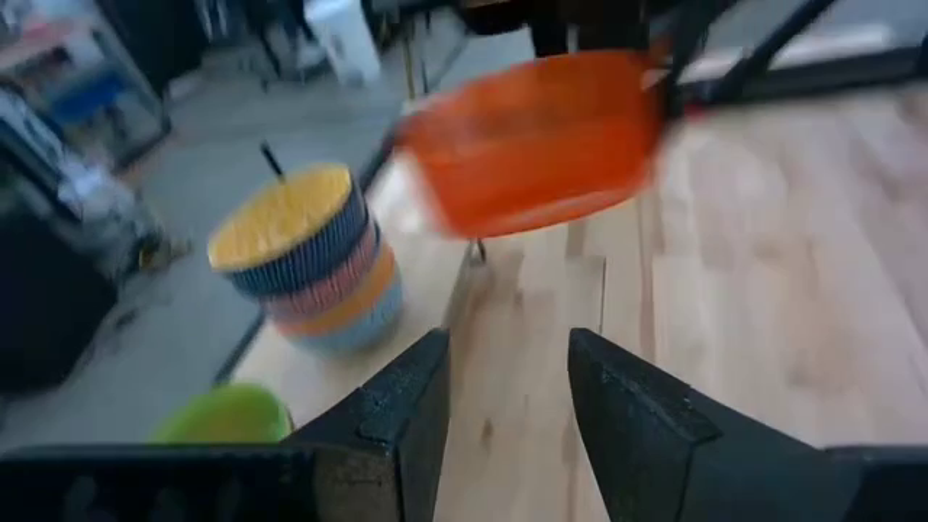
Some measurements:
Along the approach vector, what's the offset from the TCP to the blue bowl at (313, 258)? 8.2 inches
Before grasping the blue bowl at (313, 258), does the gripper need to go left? yes
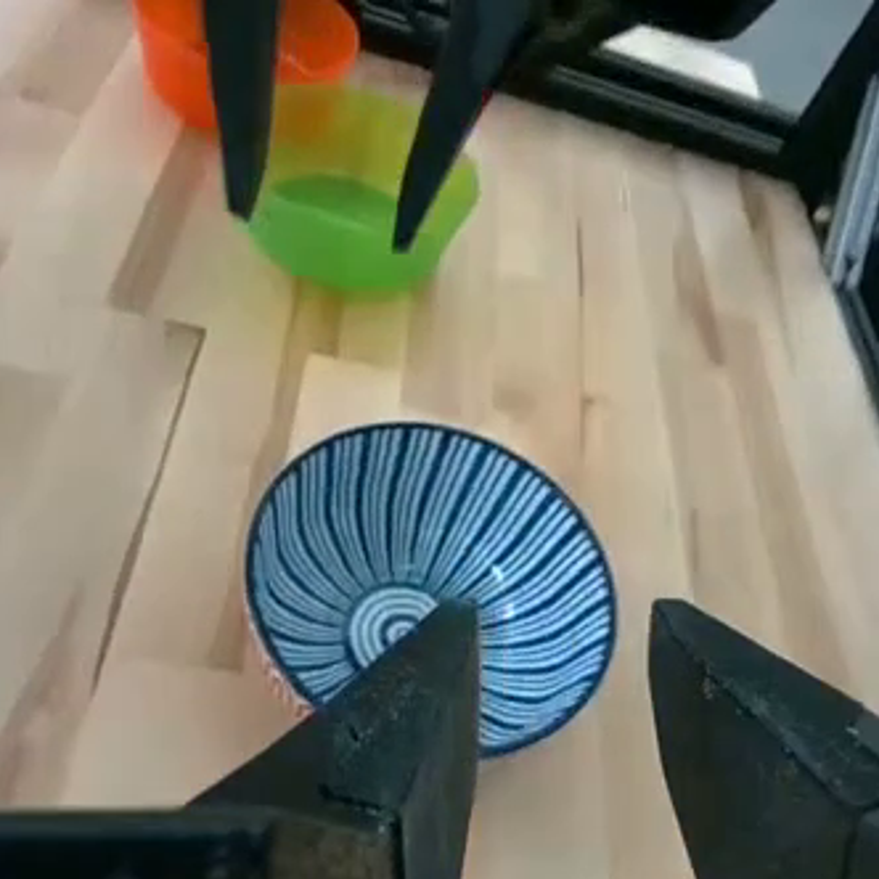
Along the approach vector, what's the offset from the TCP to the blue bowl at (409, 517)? 7.6 inches
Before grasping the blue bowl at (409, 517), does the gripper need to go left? yes
